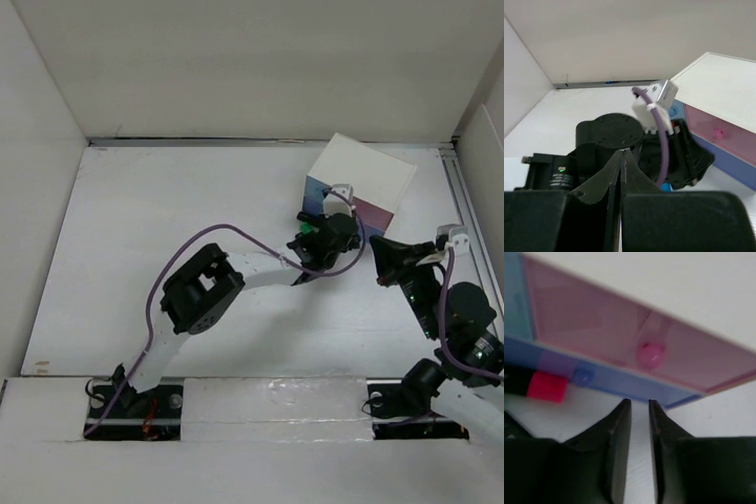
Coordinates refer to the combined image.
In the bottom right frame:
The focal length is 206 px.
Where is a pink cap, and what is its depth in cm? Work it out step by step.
Pixel: (531, 383)
Edges: (544, 400), (550, 374)
Size in pixels = √((550 - 544)² + (400 - 374)²) = 27 px
Actual size ≈ 2.6 cm
Depth = focal length × actual size / size in pixels = 206 × 2.6 / 27 = 19.8 cm
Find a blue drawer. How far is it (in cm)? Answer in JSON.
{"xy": [609, 380], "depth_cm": 20.7}
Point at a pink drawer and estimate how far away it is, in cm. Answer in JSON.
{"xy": [633, 335], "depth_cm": 12.6}
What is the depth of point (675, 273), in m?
0.110
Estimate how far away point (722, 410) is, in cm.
30.6
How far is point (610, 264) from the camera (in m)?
0.094
